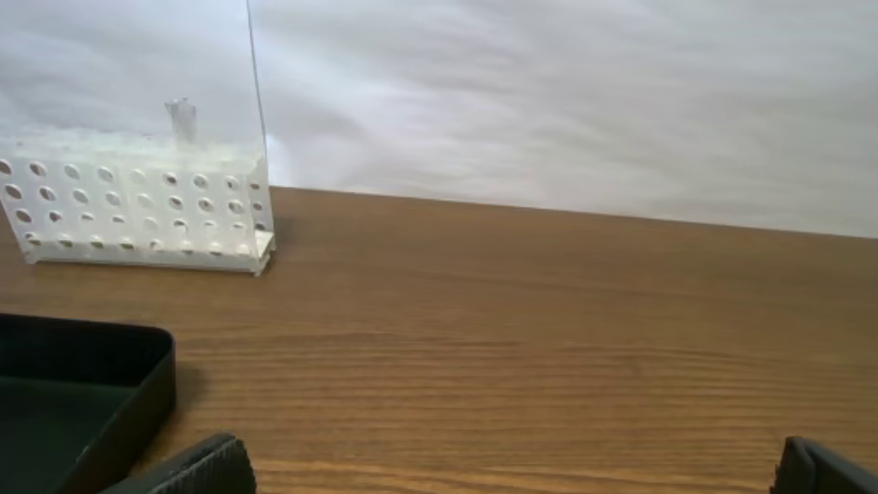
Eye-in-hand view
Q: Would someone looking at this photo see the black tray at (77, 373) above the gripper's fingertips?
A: Yes.
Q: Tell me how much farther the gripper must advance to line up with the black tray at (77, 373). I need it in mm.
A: 159 mm.
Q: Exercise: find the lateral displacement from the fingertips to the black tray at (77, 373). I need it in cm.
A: Left 27.2 cm.
